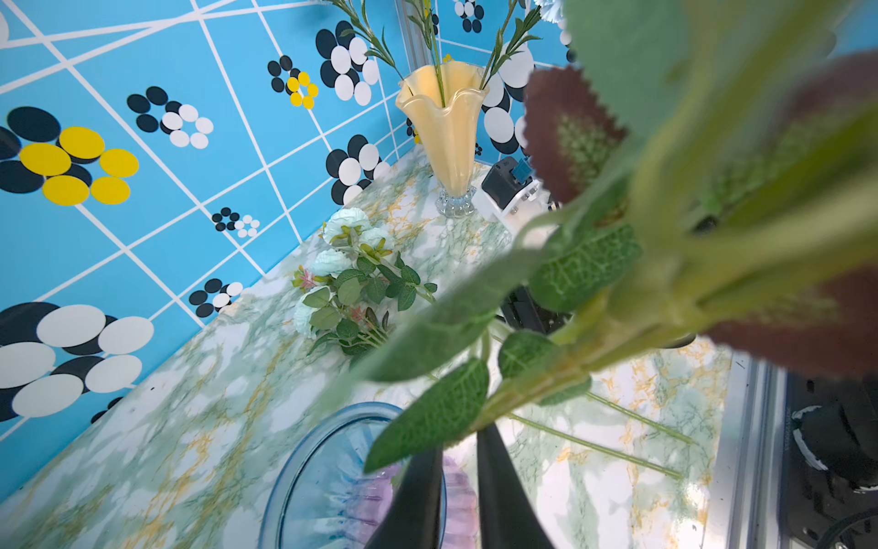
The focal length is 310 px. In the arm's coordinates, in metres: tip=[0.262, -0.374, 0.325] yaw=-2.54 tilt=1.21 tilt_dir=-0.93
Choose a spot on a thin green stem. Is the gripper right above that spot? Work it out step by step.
Thin green stem: at (672, 473)
Going straight down, the gripper lands at: (453, 431)
Offset right in the image ≈ 0.199 m
Offset up in the image ≈ 0.034 m (as if seen from straight overhead; perspective puts the point's pixel below the landing spot)
Image right, in the arm's axes = (cos(yaw), sin(yaw)) = (cos(-2.54), sin(-2.54)) = (-0.824, -0.566)
Image up, in the arm's axes = (-sin(yaw), cos(yaw)) = (0.566, -0.824)
Move = offset right · image right + offset up · image up = 0.199 · (-0.824, -0.566) + 0.034 · (0.566, -0.824) = (-0.145, -0.141) m
New position = tip + move = (0.262, -0.374) + (-0.145, -0.141) = (0.117, -0.515) m
Length of the move = √((-0.145)² + (-0.141)²) = 0.202 m
Lined up (within 0.02 m)? 0.202 ≥ 0.02, so no
